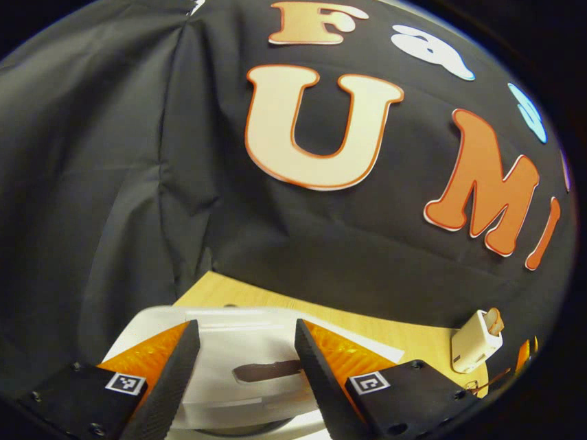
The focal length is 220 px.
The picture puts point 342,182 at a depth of 35.5 centimetres.
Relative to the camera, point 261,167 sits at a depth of 39.4 centimetres.
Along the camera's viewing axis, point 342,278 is 41.1 centimetres out.
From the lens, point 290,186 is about 38.4 centimetres away.
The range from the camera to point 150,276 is 47.5 centimetres.
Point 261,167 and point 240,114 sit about 14.3 centimetres from each other.
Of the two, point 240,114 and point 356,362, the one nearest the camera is point 356,362.
